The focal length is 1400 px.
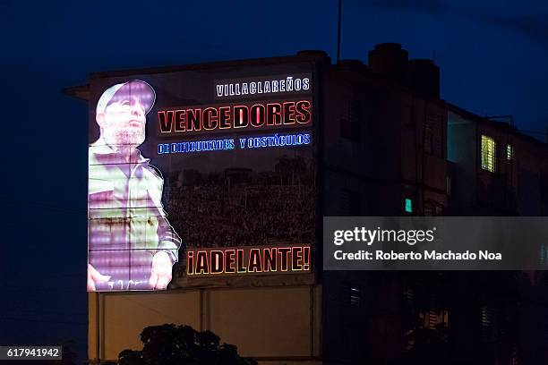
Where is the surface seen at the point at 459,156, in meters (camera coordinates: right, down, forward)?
(9.32, -1.32, 70.19)

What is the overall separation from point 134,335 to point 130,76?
1137cm

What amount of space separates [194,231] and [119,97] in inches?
279

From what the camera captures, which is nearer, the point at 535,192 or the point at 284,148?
the point at 284,148

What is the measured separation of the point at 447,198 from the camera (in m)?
67.4

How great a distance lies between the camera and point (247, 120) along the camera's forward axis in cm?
5891

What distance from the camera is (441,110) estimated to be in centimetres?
6712

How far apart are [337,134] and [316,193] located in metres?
3.03

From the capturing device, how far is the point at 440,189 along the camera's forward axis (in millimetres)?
66312

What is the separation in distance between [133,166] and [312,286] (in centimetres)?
981

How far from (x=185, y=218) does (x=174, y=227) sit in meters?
0.65

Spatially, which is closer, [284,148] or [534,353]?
[284,148]

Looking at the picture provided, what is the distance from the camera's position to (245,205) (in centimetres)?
5881

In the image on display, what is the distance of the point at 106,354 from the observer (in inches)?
2420

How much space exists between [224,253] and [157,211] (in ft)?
12.3

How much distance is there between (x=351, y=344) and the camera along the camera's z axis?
5922cm

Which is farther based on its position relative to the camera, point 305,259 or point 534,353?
point 534,353

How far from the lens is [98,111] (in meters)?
62.4

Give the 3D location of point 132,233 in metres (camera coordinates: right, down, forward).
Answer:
(-6.14, 2.23, 60.53)

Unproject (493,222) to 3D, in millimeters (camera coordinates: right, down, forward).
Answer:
(10580, 1918, 67375)

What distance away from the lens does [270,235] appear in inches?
2296
